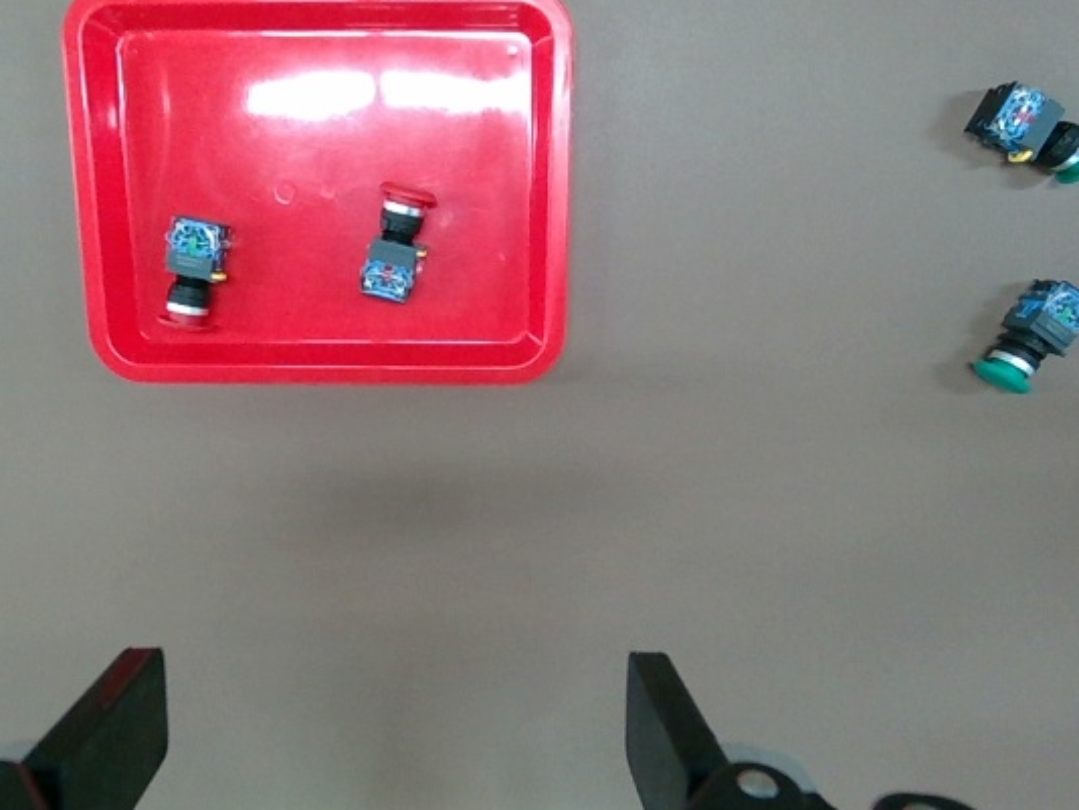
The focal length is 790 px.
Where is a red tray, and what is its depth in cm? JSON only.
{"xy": [251, 106], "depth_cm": 54.1}
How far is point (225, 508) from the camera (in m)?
0.606
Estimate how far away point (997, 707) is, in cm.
63.5
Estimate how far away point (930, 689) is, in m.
0.632
